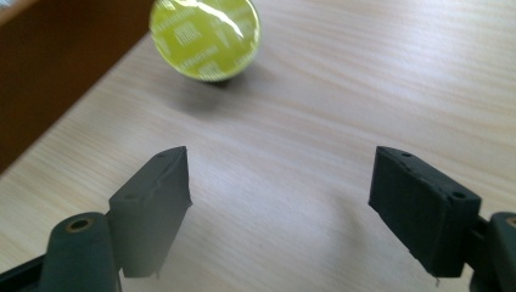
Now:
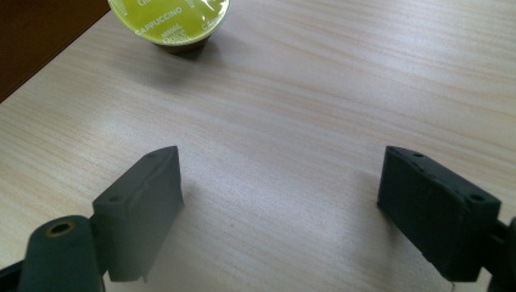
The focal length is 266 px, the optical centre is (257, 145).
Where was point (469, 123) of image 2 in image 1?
[478, 155]
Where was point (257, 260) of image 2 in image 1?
[282, 278]
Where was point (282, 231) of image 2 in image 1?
[305, 252]
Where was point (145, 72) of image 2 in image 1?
[179, 98]
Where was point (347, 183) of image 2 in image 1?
[363, 209]
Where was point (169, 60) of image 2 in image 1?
[202, 88]
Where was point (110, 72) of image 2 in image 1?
[147, 98]
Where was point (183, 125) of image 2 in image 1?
[214, 151]
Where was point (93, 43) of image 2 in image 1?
[131, 69]
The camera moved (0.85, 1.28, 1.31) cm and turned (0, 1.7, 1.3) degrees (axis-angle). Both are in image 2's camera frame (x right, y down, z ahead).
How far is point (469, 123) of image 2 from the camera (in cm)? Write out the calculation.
In image 1: (478, 155)
Lens distortion: small
With the camera's turn undone = (478, 155) rotated by (0, -1.7, -1.3) degrees = (465, 150)
Parallax in y = 150 - 123 = 27 px
Pixels from centre = 150 - 145 = 5 px
Depth = (focal length * move down - pixels from centre * move ahead) / parallax = (266 * 1.28 - 5 * 1.31) / 27 = (340.48 - 6.55) / 27 = 333.93 / 27 = 12.4 cm
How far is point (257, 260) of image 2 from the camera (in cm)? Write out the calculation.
In image 1: (282, 278)
Lens distortion: small
With the camera's turn undone = (282, 278) rotated by (0, -1.7, -1.3) degrees = (277, 277)
Parallax in x = 277 - 257 = 20 px
Pixels from centre = 277 - 257 = 20 px
Depth = (focal length * move right - pixels from centre * move ahead) / parallax = (266 * 0.85 - 20 * 1.31) / 20 = (226.1 - 26.2) / 20 = 199.9 / 20 = 10.0 cm
